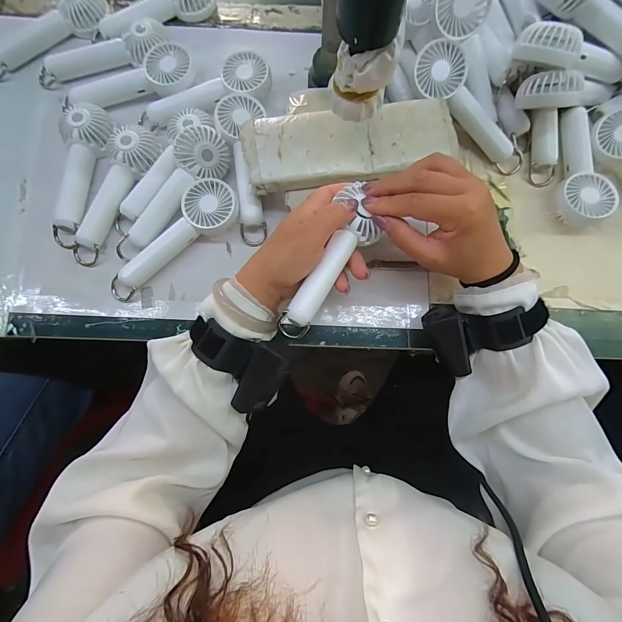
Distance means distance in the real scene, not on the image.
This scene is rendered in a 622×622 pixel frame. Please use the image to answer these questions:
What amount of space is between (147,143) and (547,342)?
0.45 meters

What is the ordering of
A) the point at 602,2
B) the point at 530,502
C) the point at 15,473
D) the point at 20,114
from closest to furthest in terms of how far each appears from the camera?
the point at 530,502, the point at 602,2, the point at 20,114, the point at 15,473

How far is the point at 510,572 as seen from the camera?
0.21 meters

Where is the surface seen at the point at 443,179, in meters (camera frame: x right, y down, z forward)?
(0.105, -0.104, 0.257)

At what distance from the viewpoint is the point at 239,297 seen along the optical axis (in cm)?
28.1

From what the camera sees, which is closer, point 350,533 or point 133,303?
point 350,533

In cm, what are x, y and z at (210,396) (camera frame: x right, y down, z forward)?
(-8.8, 7.5, 28.2)

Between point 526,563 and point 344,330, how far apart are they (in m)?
0.22

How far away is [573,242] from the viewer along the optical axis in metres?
0.36

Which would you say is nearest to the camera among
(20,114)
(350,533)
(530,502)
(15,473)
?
(350,533)

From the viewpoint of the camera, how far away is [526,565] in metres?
0.21

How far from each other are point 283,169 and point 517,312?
255 millimetres

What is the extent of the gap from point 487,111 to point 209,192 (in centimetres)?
32.1

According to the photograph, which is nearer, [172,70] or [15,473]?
[172,70]

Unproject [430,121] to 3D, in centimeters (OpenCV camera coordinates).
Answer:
(12.4, -19.6, 33.6)

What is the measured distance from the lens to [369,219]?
0.29m

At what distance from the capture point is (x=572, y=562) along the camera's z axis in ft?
0.75

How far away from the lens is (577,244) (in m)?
0.36

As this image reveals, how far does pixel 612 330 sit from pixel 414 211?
28.1cm

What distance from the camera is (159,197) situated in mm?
345

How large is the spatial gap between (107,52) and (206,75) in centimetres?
11.4

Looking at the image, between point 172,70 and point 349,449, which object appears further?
point 349,449

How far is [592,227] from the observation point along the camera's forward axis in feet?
1.21
